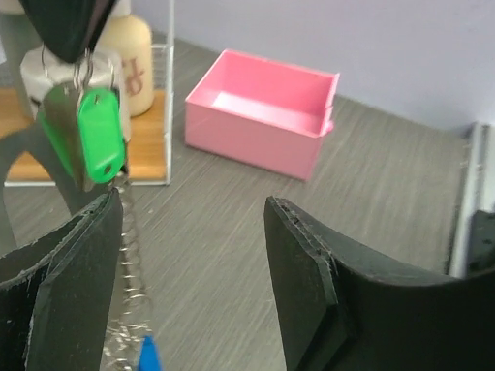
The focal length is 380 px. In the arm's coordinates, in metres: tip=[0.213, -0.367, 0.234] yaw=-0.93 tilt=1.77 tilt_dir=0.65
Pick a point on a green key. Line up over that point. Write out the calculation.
Green key: at (101, 132)
Spot straight below the gripper: below the image
Gap right in the image: about -0.044 m
Gap up in the image: about 0.039 m
Image right, in the arm's axes = (cos(yaw), sin(yaw)) = (cos(-0.93), sin(-0.93)) = (0.598, -0.802)
Image up, in the arm's axes = (-sin(yaw), cos(yaw)) = (0.802, 0.598)
Move = gap right * image right + gap up * image up = -0.044 * (0.598, -0.802) + 0.039 * (0.802, 0.598) = (0.005, 0.059) m
New position = tip + move = (0.213, -0.367) + (0.005, 0.059) = (0.218, -0.308) m
Length of the move = sqrt(0.005^2 + 0.059^2) = 0.059 m
Lined up already (within 0.02 m)? 0.059 >= 0.02, so no
